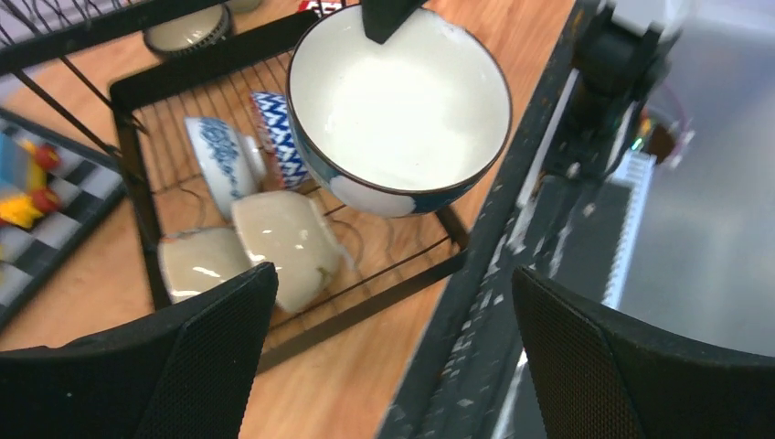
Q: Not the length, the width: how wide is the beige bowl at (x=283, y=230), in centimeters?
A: 7.2 centimeters
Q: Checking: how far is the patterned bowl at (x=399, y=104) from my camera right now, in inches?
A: 9.4 inches
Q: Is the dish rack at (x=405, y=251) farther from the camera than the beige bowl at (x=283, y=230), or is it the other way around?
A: the dish rack
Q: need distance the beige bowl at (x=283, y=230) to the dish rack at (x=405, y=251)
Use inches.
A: 5.5 inches
